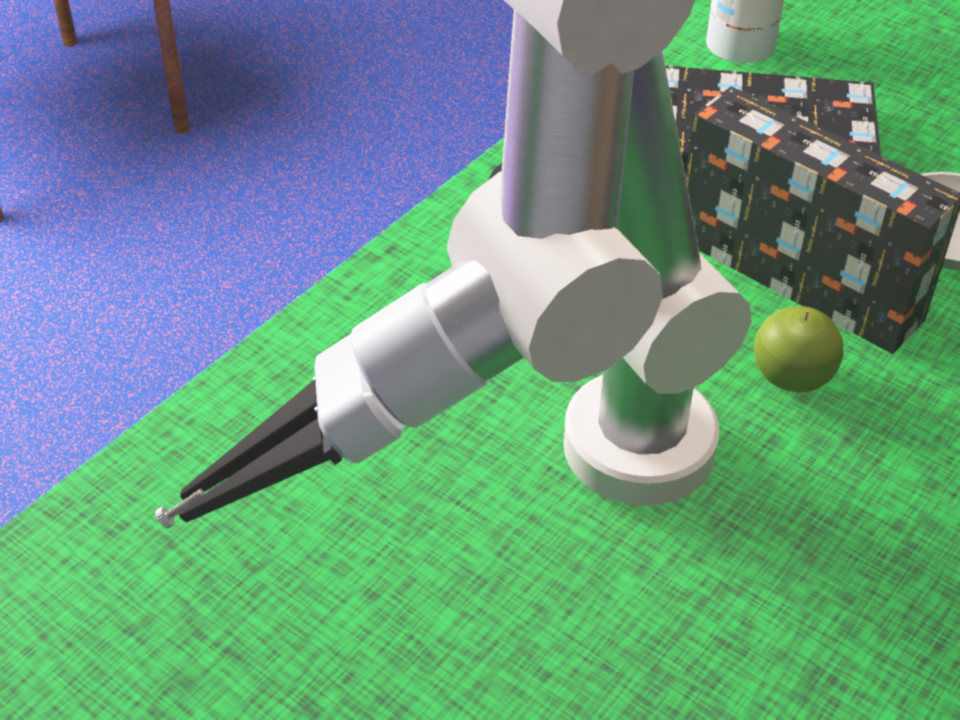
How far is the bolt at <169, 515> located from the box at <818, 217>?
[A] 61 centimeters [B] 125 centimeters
A
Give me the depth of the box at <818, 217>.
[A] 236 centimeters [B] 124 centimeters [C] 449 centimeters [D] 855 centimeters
B
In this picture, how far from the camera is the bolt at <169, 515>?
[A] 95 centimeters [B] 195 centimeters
A
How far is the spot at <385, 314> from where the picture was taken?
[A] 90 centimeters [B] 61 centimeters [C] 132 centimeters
A
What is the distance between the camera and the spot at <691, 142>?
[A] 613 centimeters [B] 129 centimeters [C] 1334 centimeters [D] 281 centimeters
B
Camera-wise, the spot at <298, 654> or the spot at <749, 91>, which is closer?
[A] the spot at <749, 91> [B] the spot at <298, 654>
B
